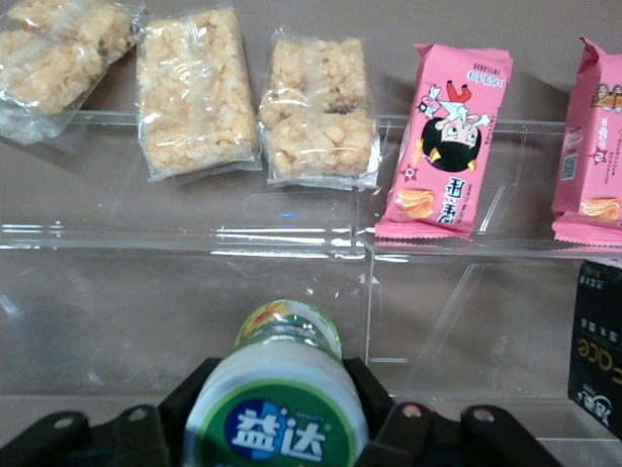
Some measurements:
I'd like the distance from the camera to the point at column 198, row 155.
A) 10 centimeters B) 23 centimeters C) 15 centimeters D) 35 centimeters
B)
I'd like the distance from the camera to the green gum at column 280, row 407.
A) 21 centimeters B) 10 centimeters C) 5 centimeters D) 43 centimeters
B)
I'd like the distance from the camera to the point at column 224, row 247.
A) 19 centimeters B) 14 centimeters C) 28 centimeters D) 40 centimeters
C)
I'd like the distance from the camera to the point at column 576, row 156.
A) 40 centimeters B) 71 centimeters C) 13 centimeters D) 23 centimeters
D)
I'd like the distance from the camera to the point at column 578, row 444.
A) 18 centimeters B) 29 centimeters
B)
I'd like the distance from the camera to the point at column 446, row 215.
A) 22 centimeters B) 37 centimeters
A)
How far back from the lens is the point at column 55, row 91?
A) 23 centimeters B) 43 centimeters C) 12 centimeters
A)
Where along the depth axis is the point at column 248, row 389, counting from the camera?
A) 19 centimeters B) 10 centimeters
B)
